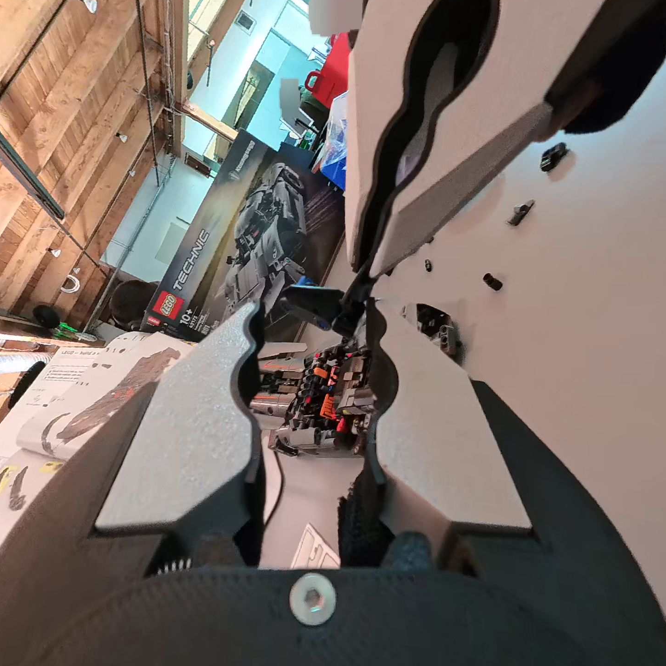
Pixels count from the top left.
Question: What's the distance from my viewpoint to the Lego set box at [237, 243]? (in cm) Number only.
Answer: 68.9

Question: For the partly built dark Lego model at [314, 397] and the open instruction booklet at [74, 416], whose distance to the camera is larger?
Answer: open instruction booklet

Question: What's the straight distance from the open instruction booklet at [74, 416] over to the Lego set box at [237, 243]? (in cm) Number only.
Answer: 38.6

Question: Please tell me the depth of the white table at [592, 354] as seen from the camera. (in cm) Number only.
Answer: 20.0

Question: For this image, determine the depth of the surface at [29, 363]. (in cm) Number only.
Answer: 472.4

Question: Estimate the camera's range to the surface at [619, 219]. (in cm) Number only.
Answer: 22.5

Question: Find the real distance, not the image one, between the white table at [592, 354] and the partly built dark Lego model at [314, 397]. (in cm) Number only.
Answer: 25.0

